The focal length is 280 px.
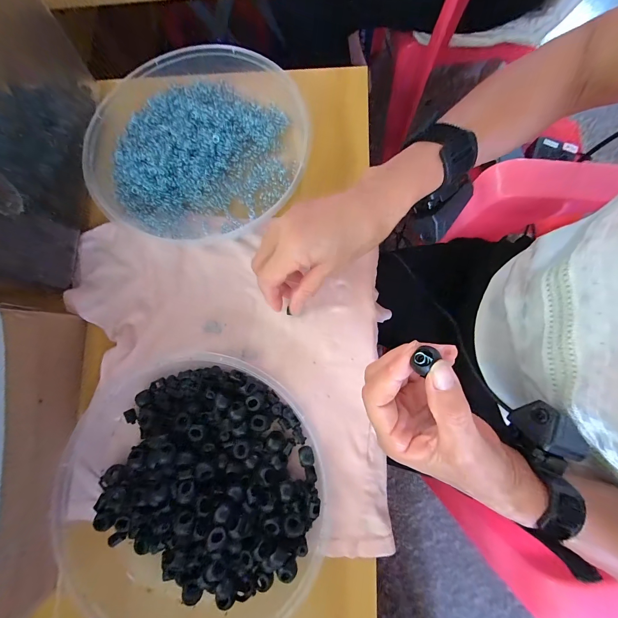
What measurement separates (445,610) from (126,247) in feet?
3.251

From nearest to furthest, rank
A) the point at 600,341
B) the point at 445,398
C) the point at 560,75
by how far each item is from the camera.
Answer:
the point at 445,398, the point at 600,341, the point at 560,75

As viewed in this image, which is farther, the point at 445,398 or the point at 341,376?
the point at 341,376

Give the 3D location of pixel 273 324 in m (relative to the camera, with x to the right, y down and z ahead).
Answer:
(-0.036, 0.016, 0.292)

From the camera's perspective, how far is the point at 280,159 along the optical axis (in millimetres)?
315

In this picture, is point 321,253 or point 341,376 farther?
point 341,376

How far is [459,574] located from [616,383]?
807mm

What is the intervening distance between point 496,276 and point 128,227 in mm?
431

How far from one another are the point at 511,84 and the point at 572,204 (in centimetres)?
20.0

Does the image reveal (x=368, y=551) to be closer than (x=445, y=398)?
No

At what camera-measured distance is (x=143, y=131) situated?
1.037 feet

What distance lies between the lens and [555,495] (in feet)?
0.679

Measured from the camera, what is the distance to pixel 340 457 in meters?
0.270

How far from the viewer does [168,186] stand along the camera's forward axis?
0.304 meters

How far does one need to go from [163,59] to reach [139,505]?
463mm

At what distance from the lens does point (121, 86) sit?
0.339m

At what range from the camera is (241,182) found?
0.310 meters

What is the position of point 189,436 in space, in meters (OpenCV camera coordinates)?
(-0.109, 0.115, 0.258)

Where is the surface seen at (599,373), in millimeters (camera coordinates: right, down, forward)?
(207, 46, 203)

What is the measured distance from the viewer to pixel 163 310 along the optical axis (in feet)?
0.993

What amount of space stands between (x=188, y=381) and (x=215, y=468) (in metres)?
0.084

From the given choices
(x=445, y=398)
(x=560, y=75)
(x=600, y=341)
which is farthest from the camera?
(x=560, y=75)

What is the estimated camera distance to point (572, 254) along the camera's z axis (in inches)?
9.00
